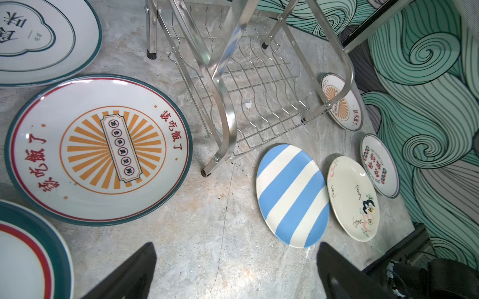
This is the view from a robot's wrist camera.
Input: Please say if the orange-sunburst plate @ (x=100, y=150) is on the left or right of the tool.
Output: It's left for the orange-sunburst plate @ (x=100, y=150).
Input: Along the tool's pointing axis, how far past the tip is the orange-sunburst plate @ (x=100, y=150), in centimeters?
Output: Estimated 15.1 cm.
